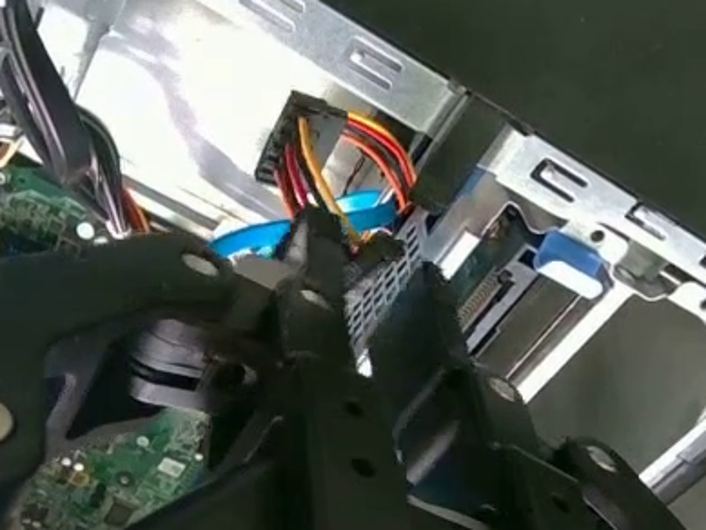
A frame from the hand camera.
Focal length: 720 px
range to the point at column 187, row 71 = 0.313 metres
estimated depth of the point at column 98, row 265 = 0.096 metres
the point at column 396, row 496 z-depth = 0.078 metres
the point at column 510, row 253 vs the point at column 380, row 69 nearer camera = The point at column 380, row 69
